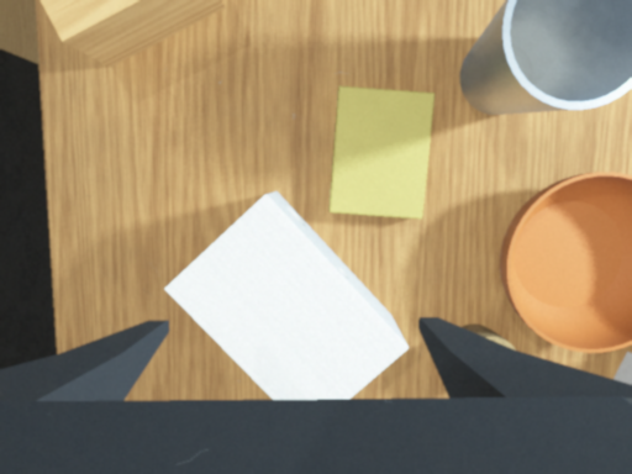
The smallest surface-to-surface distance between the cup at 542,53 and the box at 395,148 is 19 millimeters.
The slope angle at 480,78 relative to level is 84°.
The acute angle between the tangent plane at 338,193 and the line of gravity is 89°.
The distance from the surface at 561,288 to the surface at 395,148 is 142 millimeters.
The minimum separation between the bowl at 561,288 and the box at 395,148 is 49 millimeters.
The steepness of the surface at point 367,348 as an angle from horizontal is 0°.
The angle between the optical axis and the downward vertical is 7°.
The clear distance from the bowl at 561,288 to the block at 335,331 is 67 millimeters.
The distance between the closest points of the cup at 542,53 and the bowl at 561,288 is 42 millimeters.
